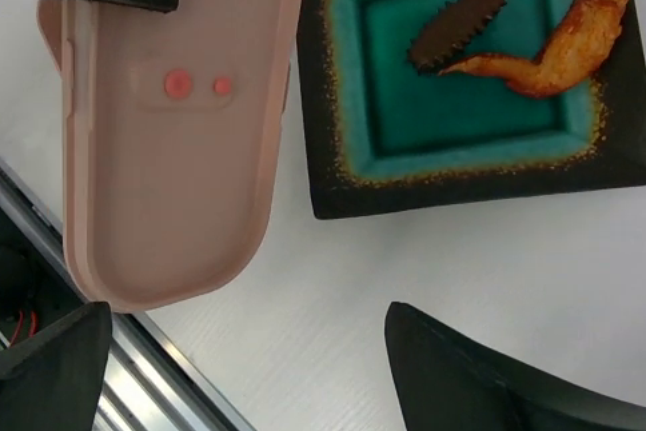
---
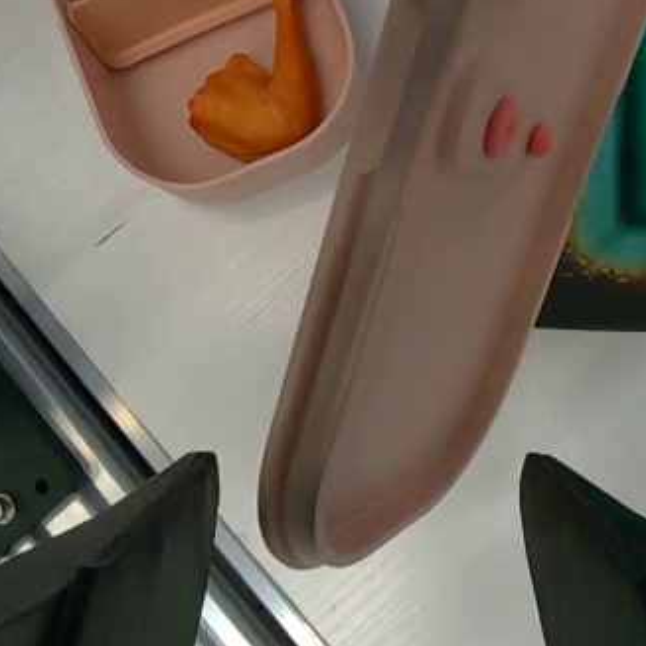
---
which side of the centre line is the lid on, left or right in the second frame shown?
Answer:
right
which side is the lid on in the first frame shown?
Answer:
left
